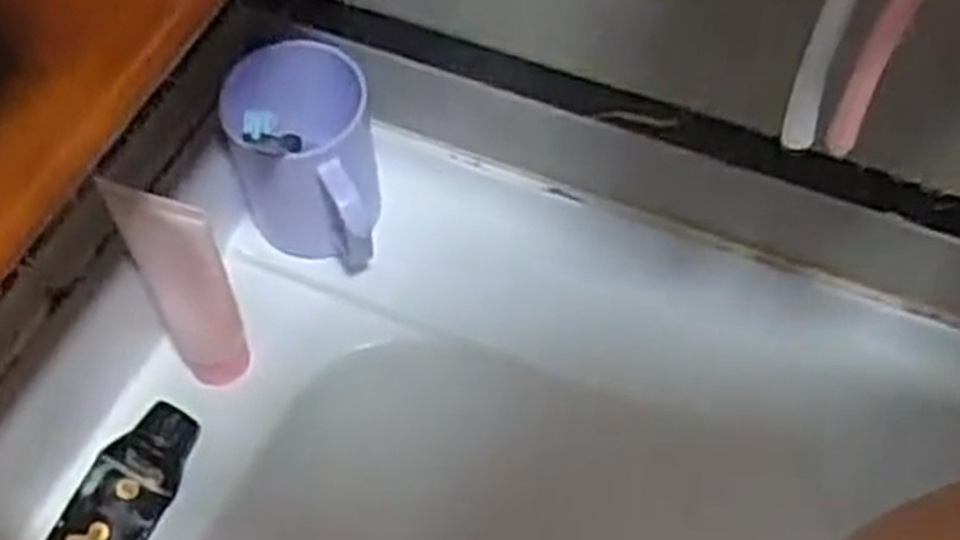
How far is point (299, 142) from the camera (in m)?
0.60
